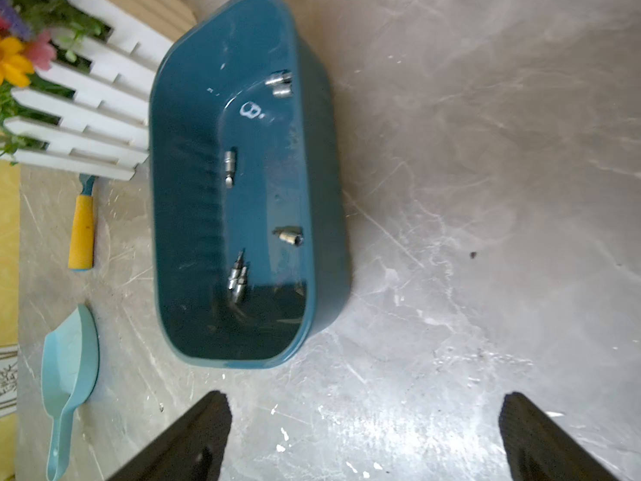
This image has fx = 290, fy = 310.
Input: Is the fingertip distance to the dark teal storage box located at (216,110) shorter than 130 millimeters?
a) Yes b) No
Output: b
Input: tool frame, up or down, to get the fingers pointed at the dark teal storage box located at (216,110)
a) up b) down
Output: a
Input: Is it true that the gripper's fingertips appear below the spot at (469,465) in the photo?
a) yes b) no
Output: b
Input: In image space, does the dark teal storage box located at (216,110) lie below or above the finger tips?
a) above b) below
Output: a
